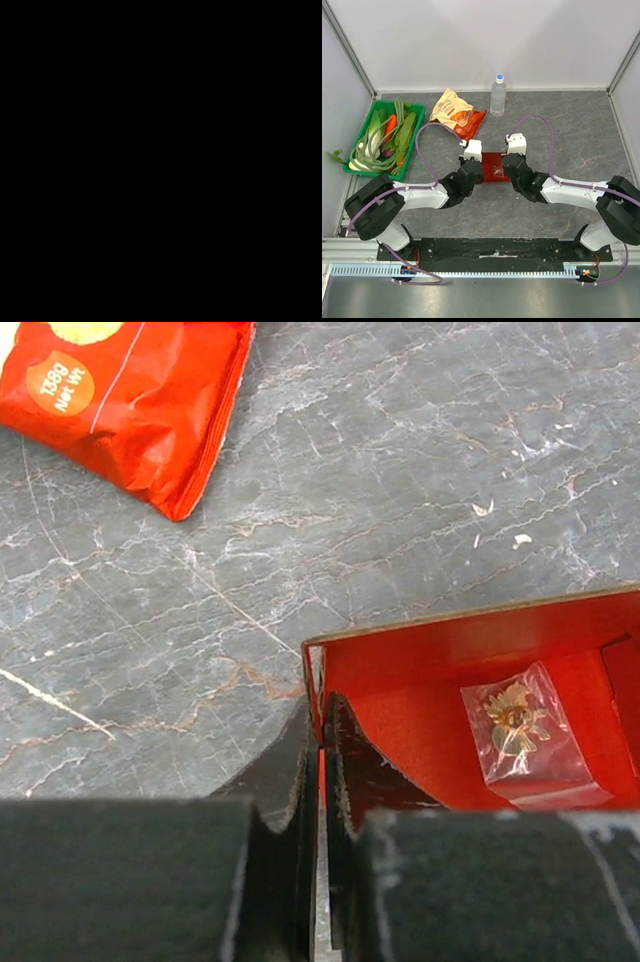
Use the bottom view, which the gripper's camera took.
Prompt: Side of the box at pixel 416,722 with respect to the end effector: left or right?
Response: I'm going with right.

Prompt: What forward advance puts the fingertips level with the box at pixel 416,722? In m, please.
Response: About 0.032 m along the axis.

